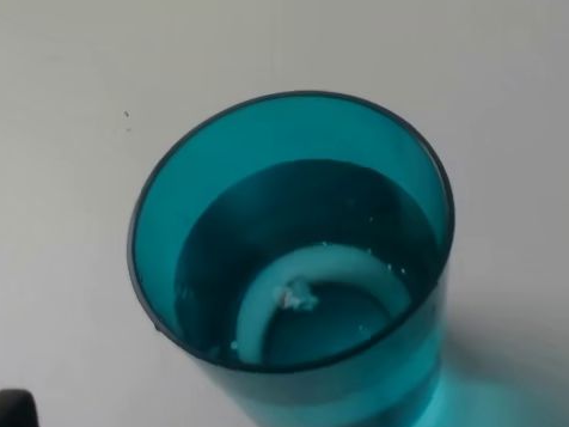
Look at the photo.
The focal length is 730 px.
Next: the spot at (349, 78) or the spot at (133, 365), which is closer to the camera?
the spot at (133, 365)

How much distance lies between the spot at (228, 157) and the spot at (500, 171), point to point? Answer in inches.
4.5 inches

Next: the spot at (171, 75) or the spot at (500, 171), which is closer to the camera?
the spot at (500, 171)

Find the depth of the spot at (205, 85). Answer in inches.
11.6 inches

